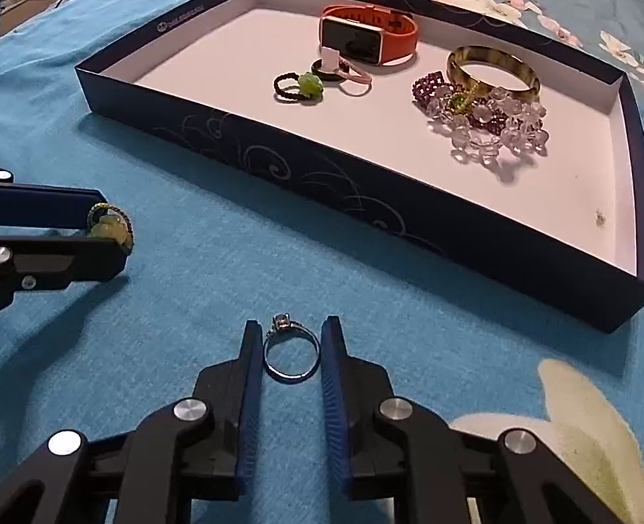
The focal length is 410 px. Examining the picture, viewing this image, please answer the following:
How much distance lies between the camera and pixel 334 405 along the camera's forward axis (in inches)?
3.54

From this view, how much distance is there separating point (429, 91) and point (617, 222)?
0.118m

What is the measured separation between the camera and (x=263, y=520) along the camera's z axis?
0.325 ft

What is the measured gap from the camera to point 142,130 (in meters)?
0.195

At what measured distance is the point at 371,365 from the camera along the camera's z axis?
0.103 meters

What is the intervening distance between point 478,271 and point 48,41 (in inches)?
16.38

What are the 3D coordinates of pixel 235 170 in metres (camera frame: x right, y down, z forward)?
(-0.039, -0.041, 0.177)

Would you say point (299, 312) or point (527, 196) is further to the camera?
point (527, 196)

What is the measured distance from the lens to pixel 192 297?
14.0 centimetres

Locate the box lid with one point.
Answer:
(354,186)

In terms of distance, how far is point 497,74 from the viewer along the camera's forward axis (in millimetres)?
230

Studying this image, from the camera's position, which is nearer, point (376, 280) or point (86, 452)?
point (86, 452)

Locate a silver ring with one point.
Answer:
[292,353]

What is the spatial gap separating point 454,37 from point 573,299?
8.02 inches

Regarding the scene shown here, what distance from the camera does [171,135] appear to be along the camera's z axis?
18.3cm

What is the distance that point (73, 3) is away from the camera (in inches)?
13.83

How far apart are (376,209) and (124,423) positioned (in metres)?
0.115

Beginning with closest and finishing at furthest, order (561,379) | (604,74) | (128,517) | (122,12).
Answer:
1. (128,517)
2. (561,379)
3. (604,74)
4. (122,12)

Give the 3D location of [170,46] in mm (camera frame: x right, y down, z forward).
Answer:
(-103, -149, 241)
